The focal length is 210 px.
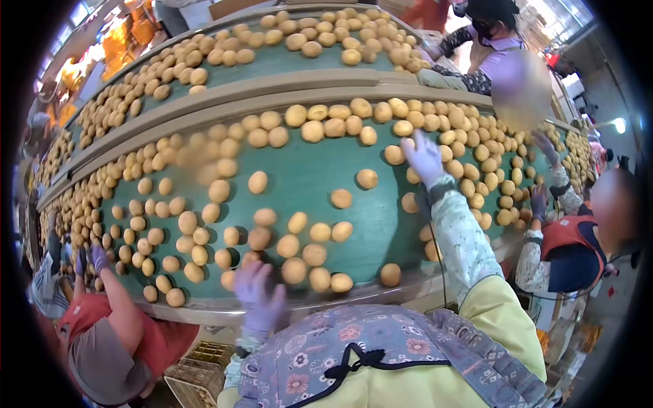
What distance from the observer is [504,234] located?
1.955 feet

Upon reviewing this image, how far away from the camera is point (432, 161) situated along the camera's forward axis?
18.74 inches

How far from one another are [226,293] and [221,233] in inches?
7.11

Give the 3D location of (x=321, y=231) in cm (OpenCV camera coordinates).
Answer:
(-2.9, 7.3, 48.6)

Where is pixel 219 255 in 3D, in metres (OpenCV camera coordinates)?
(-0.290, 0.143, 0.466)

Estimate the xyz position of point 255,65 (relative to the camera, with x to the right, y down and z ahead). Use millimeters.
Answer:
(-274, -470, 583)

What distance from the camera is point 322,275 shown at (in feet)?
1.535

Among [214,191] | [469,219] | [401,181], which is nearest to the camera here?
[469,219]

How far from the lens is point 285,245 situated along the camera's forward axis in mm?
477

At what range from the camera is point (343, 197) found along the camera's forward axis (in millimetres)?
501

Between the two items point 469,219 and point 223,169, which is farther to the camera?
point 223,169

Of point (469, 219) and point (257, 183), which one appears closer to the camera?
point (469, 219)

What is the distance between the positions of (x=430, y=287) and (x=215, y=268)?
589 mm

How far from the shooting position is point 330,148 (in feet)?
1.887

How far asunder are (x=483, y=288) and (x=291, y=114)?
57.6 centimetres

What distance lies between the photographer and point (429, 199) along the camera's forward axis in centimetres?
44.7

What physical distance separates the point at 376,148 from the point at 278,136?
278 mm

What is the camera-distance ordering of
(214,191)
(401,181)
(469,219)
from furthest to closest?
1. (401,181)
2. (214,191)
3. (469,219)

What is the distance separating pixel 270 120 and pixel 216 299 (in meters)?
0.533

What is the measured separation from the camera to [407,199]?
527mm

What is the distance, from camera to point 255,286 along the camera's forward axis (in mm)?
375

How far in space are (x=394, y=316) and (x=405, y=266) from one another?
0.298 metres
